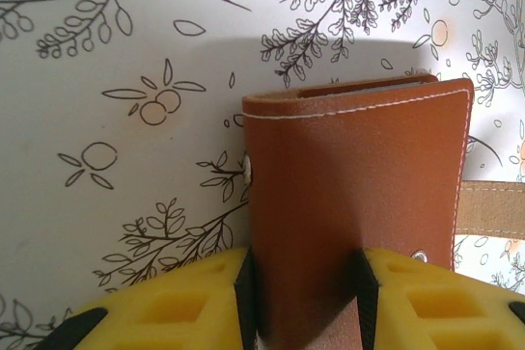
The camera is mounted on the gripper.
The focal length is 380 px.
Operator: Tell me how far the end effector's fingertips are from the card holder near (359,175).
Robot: The separation between the fingertips and the card holder near (359,175) measures 1.1 inches.
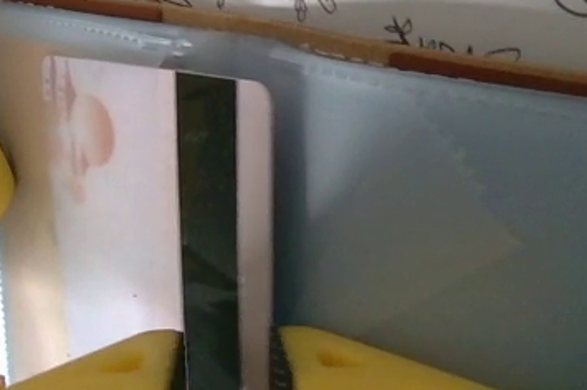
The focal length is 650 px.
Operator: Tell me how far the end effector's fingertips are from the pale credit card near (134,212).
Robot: The separation between the fingertips and the pale credit card near (134,212) measures 1.1 inches.
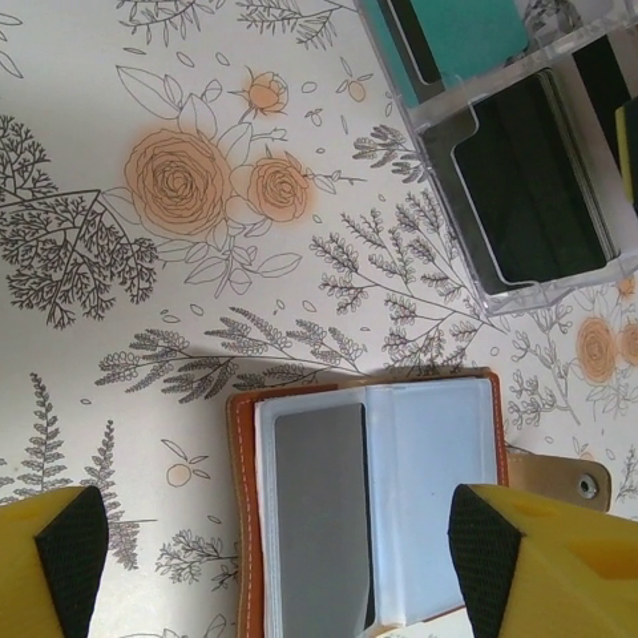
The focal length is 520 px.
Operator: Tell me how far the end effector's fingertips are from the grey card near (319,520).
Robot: The separation between the fingertips and the grey card near (319,520) measures 3.9 inches.
